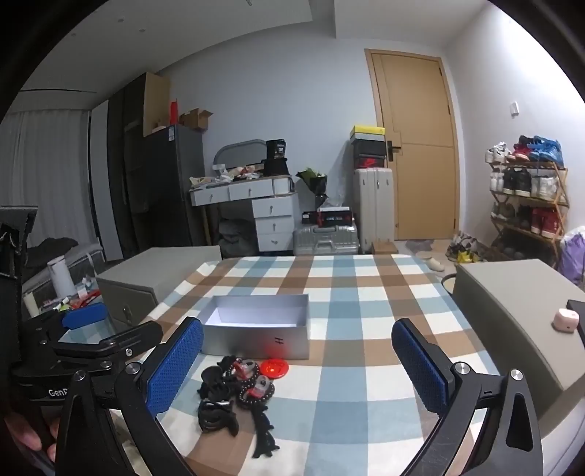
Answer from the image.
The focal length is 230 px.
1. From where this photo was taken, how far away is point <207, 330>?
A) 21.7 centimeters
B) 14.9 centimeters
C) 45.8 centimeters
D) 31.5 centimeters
D
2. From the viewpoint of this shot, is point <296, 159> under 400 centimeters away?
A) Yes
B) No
A
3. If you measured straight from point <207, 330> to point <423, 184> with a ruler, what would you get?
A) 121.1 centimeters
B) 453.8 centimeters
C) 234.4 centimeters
C
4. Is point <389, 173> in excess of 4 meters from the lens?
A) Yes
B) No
B
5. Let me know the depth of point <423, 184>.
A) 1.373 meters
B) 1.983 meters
B
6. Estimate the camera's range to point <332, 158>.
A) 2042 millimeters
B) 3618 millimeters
A
